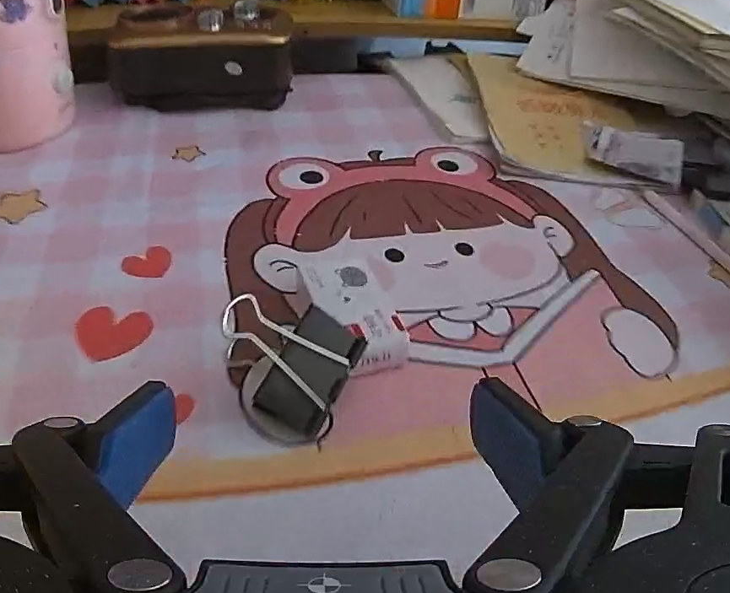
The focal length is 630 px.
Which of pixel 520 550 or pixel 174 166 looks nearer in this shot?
pixel 520 550

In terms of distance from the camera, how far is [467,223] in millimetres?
331

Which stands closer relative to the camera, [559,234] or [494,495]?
[494,495]

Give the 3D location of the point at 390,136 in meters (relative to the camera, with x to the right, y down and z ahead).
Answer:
(0.017, -0.104, 0.401)

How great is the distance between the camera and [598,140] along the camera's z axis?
412 mm

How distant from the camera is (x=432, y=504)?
20.1 centimetres

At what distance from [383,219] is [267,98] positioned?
0.488ft

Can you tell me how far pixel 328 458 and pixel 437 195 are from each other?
0.18m

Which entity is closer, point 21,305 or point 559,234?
point 21,305

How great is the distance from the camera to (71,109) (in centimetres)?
37.7

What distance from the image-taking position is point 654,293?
0.971ft

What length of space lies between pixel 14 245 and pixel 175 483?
0.17m

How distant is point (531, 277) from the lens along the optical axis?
0.981 feet

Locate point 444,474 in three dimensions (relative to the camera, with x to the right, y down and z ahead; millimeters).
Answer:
(28, 62, 211)

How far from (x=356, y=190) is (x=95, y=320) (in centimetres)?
16.2

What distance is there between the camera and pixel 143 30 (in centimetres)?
38.0

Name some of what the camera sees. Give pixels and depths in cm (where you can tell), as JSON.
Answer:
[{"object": "pink desk mat", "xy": [29, 265], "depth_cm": 27.3}, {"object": "dark brown case", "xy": [198, 62], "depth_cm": 39.0}, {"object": "small white eraser", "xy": [350, 303]}, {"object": "pink cylinder", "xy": [4, 20], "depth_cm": 30.1}, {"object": "black binder clip", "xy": [300, 374], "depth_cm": 21.7}]

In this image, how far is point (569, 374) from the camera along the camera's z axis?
0.822 feet
